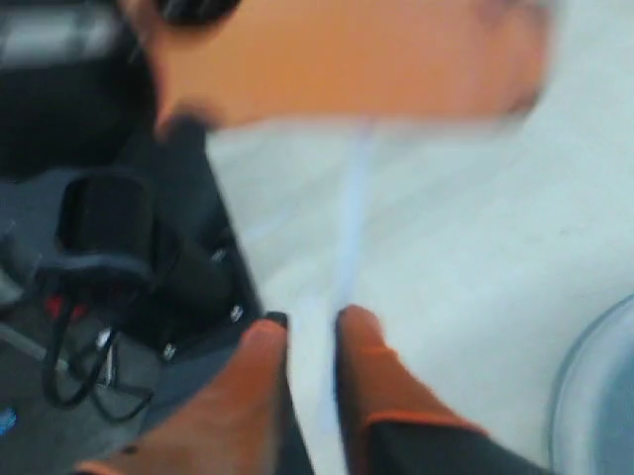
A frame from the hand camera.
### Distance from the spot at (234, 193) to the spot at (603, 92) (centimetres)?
Roughly 38.5 centimeters.

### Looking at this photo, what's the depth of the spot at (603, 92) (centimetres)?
Roughly 44.8 centimeters.

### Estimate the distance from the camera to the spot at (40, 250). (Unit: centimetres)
Roughly 31.1 centimeters.

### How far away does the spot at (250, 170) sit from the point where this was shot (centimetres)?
Roughly 58.0 centimeters.

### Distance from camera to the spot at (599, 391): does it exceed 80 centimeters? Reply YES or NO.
NO.

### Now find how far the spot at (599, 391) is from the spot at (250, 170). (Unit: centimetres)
Roughly 40.8 centimeters.

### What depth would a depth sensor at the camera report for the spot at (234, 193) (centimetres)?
Roughly 56.5 centimeters.

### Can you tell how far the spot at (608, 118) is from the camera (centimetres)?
Roughly 43.1 centimeters.

